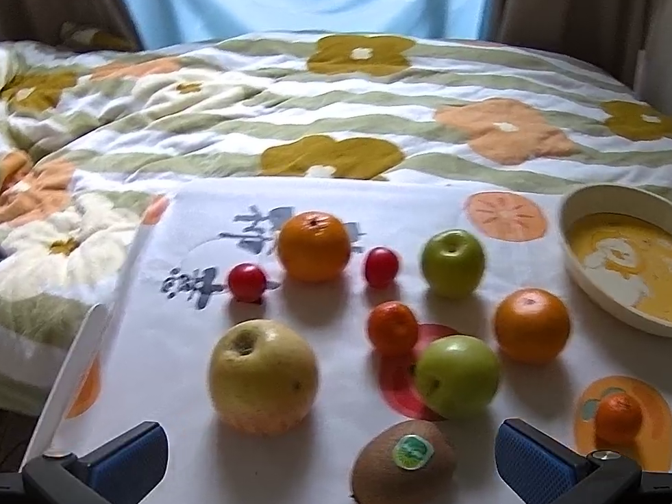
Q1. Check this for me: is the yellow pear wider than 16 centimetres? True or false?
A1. false

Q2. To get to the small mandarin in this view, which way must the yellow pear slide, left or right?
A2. right

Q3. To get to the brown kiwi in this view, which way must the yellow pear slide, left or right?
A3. right

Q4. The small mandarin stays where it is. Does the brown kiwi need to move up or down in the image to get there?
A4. up

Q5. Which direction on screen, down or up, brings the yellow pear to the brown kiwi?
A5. down

